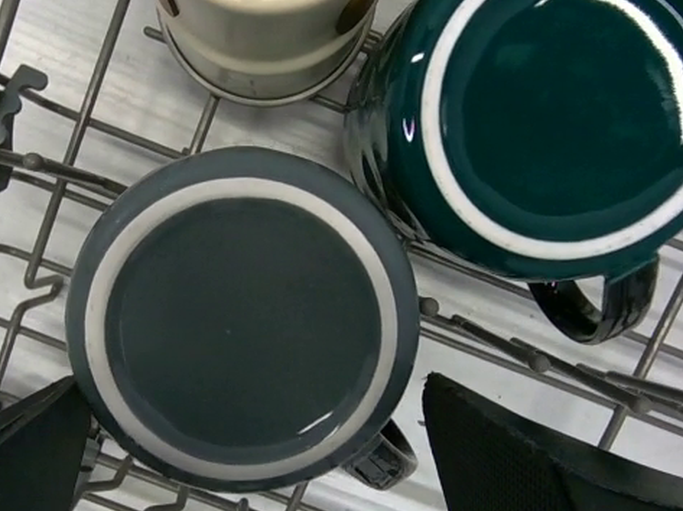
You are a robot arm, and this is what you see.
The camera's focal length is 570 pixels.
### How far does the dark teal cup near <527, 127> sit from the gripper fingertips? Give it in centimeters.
9 centimeters

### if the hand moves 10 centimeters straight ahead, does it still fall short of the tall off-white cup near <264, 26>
no

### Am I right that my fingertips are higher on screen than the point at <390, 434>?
yes

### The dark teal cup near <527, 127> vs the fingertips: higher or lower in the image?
higher

